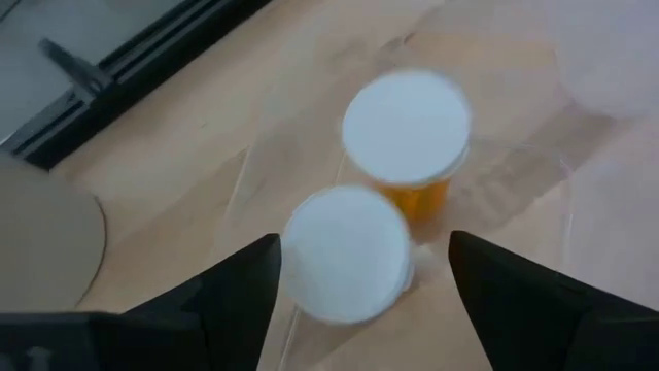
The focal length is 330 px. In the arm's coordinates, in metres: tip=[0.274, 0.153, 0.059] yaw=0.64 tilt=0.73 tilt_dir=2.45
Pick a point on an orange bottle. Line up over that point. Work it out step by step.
Orange bottle: at (345, 253)
Where the gripper would land: (363, 247)
Error right in the picture ≈ -0.005 m
Error up in the picture ≈ -0.002 m
Picture right, in the arm's axes = (cos(yaw), sin(yaw)) = (cos(0.64), sin(0.64)) = (0.802, 0.597)
Picture up, in the arm's axes = (-sin(yaw), cos(yaw)) = (-0.597, 0.802)
Move = error right * picture right + error up * picture up = -0.005 * (0.802, 0.597) + (-0.002) * (-0.597, 0.802) = (-0.003, -0.005) m
Target = tip + move = (0.274, 0.153) + (-0.003, -0.005) = (0.271, 0.148) m
Distance to move = sqrt((-0.003)^2 + (-0.005)^2) = 0.006 m
Already lined up (within 0.02 m)? 0.006 < 0.02, so yes
